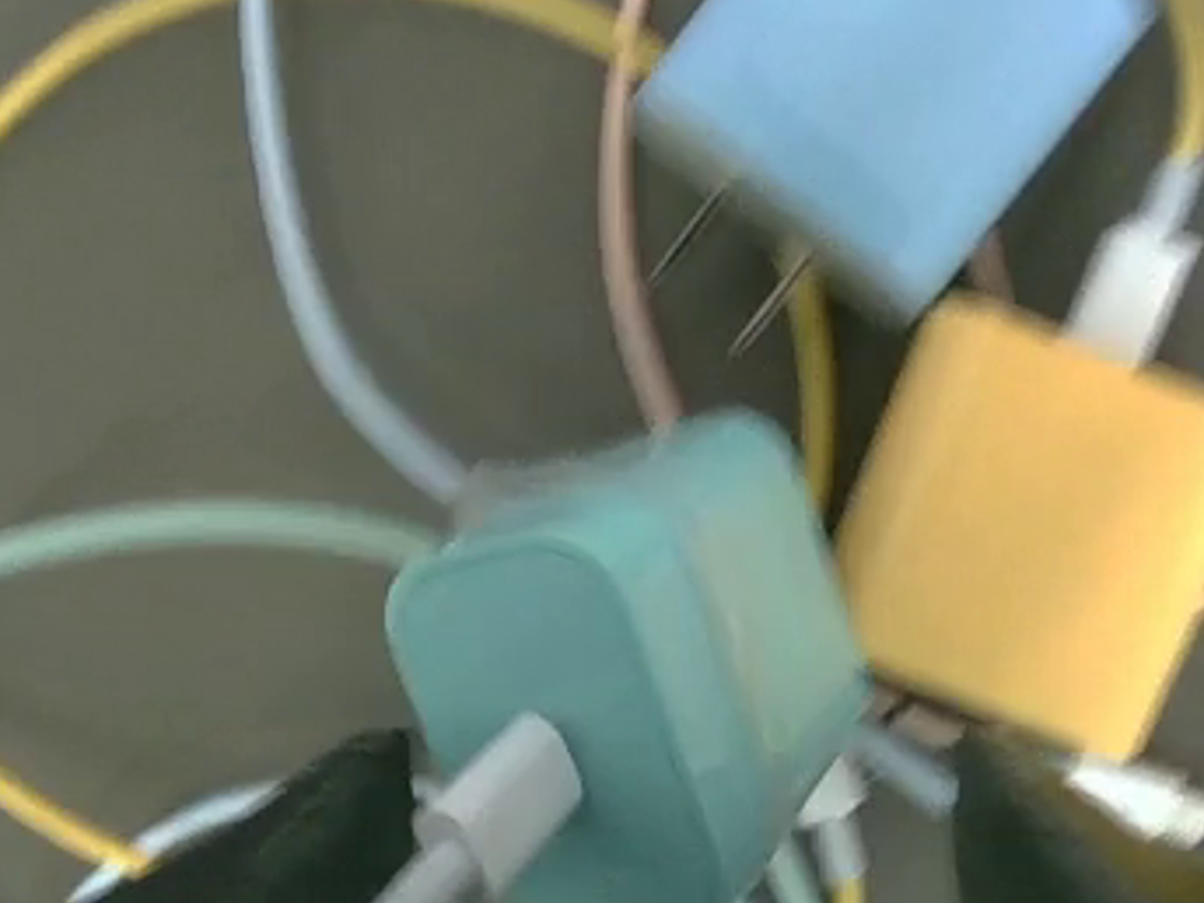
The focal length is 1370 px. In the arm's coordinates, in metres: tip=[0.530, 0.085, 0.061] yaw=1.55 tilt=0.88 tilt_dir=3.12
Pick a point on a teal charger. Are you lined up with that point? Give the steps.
Teal charger: pixel (645, 600)
Going straight down, the gripper lands at: (677, 762)
Error right in the picture ≈ -0.003 m
Error up in the picture ≈ 0.018 m
Picture right, in the arm's axes = (cos(yaw), sin(yaw)) = (cos(1.55), sin(1.55)) = (0.021, 1.000)
Picture up, in the arm's axes = (-sin(yaw), cos(yaw)) = (-1.000, 0.021)
Move = error right · picture right + error up · picture up = -0.003 · (0.021, 1.000) + 0.018 · (-1.000, 0.021) = (-0.018, -0.003) m
New position = tip + move = (0.530, 0.085) + (-0.018, -0.003) = (0.512, 0.082) m
Distance to move = √((-0.018)² + (-0.003)²) = 0.018 m
Lined up (within 0.02 m)? 0.018 < 0.02, so yes
